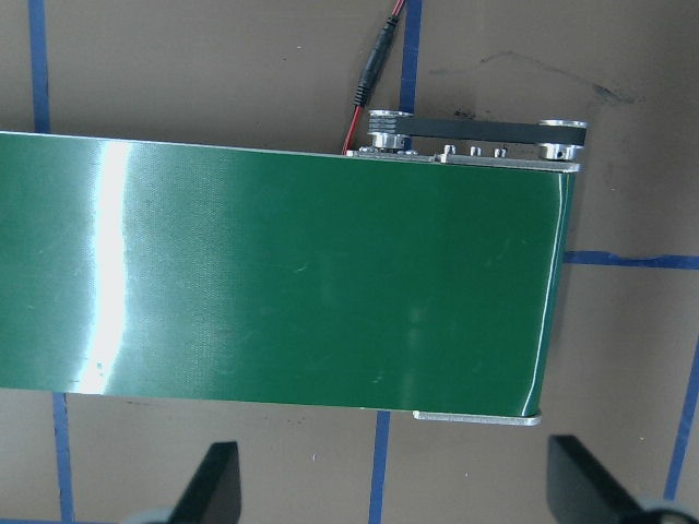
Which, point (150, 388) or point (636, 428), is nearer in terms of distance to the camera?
point (150, 388)

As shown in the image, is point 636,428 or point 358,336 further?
point 636,428

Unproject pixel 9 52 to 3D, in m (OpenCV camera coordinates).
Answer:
(-0.224, -0.136, 0.326)

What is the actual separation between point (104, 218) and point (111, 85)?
0.345 feet

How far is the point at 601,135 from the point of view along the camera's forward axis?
13.65 inches

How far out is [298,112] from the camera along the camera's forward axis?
338 millimetres

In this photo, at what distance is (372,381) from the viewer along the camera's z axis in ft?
1.00

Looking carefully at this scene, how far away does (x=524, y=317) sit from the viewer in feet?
0.99

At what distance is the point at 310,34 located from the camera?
328mm

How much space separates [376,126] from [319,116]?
5.5 cm

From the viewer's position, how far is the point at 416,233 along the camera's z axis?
288 millimetres

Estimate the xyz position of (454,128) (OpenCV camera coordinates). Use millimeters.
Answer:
(58, -77, 290)

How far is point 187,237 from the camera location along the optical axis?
0.941 feet

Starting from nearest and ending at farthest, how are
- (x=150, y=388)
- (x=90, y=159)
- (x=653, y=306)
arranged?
(x=90, y=159) → (x=150, y=388) → (x=653, y=306)

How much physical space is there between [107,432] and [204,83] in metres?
0.27

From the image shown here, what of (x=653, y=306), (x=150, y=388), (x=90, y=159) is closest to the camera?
(x=90, y=159)

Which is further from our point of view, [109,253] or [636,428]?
[636,428]

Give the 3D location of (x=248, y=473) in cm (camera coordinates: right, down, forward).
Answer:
(-8.2, 16.5, 39.5)

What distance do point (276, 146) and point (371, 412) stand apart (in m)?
0.21

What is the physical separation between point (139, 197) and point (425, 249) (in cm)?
16.4

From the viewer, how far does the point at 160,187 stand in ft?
0.92

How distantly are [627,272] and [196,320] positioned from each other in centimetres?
30.2

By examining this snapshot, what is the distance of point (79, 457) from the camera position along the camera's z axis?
0.39 m
